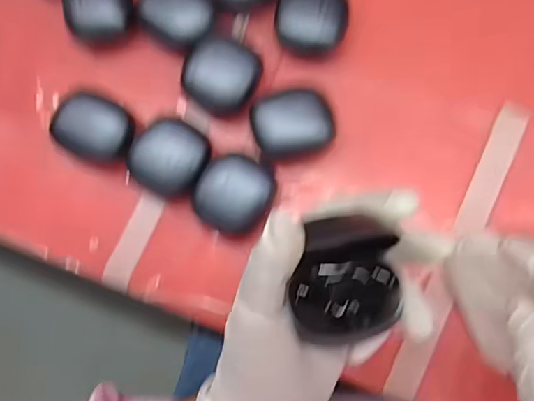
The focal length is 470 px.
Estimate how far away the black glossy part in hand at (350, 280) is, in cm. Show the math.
Edge pixels: (344, 215), (344, 344)
True span ~ 6.3 cm
Span in pixels = 344 - 215 = 129 px
Depth = focal length * true span / span in pixels = 470 * 6.3 / 129 = 23.0 cm
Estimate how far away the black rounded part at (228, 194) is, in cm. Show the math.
Edge pixels: (251, 159), (216, 230)
True span ~ 5.3 cm
Span in pixels = sqrt((251 - 216)**2 + (230 - 159)**2) = 79 px
Depth = focal length * true span / span in pixels = 470 * 5.3 / 79 = 31.5 cm
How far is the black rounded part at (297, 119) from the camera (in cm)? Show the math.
Edge pixels: (250, 124), (334, 124)
True span ~ 5.8 cm
Span in pixels = 334 - 250 = 84 px
Depth = focal length * true span / span in pixels = 470 * 5.8 / 84 = 32.5 cm
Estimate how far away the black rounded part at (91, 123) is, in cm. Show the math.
Edge pixels: (54, 111), (131, 144)
True span ~ 5.9 cm
Span in pixels = sqrt((131 - 54)**2 + (144 - 111)**2) = 84 px
Depth = focal length * true span / span in pixels = 470 * 5.9 / 84 = 33.0 cm
